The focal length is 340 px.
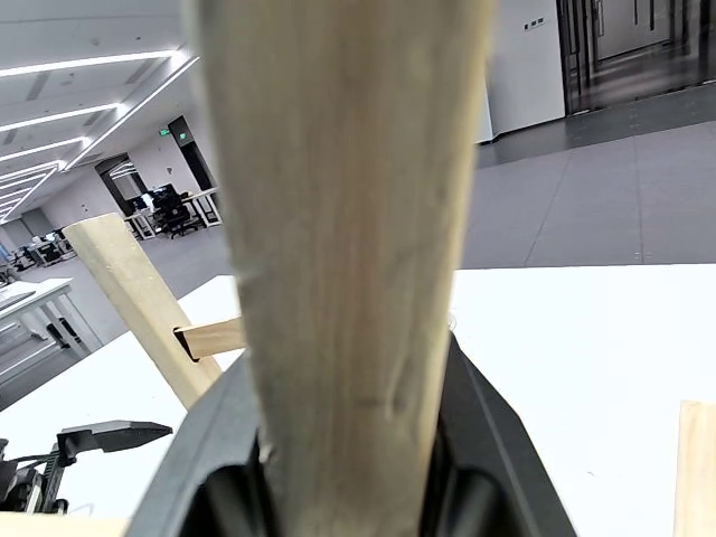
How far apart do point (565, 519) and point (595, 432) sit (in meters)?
0.26

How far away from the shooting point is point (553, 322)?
1.199 feet

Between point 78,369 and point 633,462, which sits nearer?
point 633,462

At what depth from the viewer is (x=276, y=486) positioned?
62 millimetres

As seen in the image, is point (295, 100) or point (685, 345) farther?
point (685, 345)

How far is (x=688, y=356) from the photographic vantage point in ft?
0.90

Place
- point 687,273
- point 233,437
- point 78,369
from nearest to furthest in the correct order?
point 233,437 → point 687,273 → point 78,369

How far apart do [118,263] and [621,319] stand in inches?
17.19

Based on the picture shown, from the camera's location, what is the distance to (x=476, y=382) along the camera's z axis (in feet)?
0.24

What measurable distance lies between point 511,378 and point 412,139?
32.8cm

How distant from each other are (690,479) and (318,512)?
24.3 cm

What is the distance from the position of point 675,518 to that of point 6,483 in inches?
16.43

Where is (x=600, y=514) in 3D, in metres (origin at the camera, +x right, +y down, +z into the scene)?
(0.152, 0.140, 0.210)

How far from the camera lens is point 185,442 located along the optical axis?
6.4 cm

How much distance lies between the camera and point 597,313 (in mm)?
352

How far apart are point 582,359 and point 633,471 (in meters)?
0.11

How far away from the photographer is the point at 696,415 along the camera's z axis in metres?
0.21

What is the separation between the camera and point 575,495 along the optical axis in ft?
0.73

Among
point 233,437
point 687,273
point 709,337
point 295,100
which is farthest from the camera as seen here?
point 687,273

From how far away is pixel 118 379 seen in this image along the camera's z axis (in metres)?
0.58

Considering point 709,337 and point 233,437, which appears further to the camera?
point 709,337

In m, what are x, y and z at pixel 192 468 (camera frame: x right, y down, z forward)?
(-0.028, 0.031, 0.059)

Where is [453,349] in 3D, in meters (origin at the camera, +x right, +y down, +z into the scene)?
(0.023, 0.015, 0.081)
